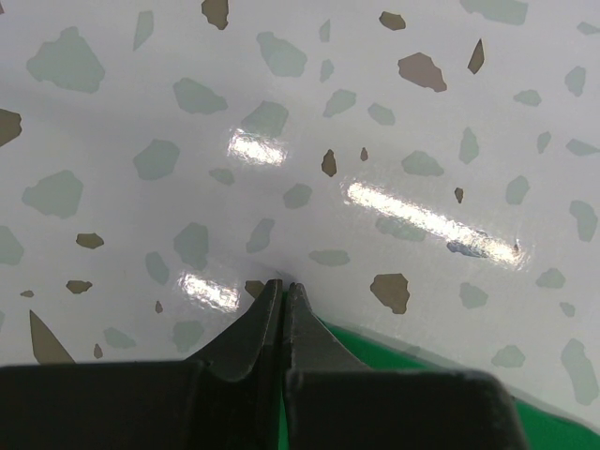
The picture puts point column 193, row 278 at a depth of 15.0 centimeters.
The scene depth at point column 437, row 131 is 14.4 centimeters.
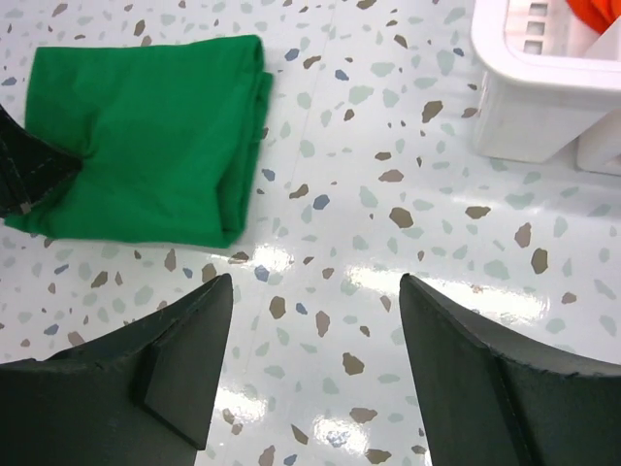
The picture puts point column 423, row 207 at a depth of 32.2 centimeters.
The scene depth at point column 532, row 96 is 21.1 centimeters.
